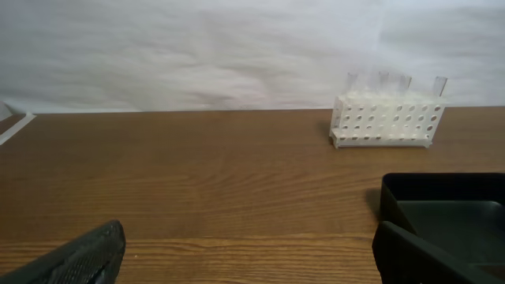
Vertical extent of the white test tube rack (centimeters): 8.8
